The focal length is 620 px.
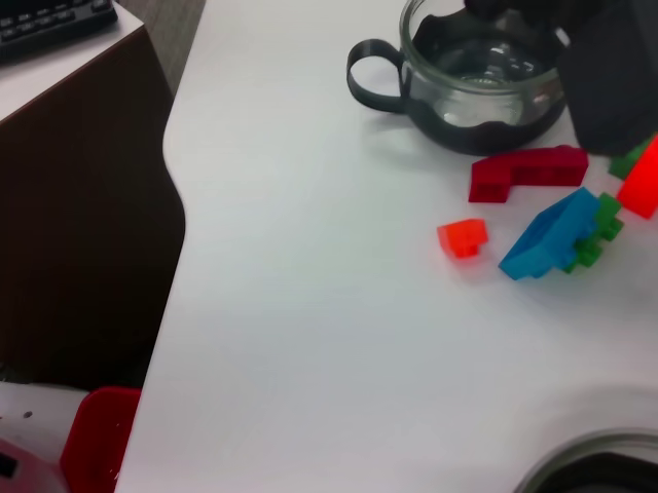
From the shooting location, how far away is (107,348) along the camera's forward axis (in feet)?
2.84

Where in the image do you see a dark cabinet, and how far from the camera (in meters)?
(92, 204), 0.714 meters

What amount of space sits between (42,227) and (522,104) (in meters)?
0.58

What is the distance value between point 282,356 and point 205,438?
4.0 centimetres

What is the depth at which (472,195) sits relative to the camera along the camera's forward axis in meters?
0.26

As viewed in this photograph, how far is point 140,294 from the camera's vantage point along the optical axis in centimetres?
86.3

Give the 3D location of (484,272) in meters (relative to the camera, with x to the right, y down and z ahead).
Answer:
(0.060, 0.009, 0.251)

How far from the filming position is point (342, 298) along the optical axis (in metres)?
0.25

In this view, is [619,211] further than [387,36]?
No

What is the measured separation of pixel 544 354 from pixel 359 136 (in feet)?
0.43

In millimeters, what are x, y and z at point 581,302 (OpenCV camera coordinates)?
(95, 20, 241)

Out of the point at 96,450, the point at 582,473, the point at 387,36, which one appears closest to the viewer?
the point at 582,473

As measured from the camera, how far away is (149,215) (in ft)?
2.63

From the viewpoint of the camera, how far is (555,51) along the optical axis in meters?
0.27

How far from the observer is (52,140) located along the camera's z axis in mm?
632

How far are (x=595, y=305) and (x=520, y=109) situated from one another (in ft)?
0.27

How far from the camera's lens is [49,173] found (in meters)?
0.65

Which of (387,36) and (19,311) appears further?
(19,311)
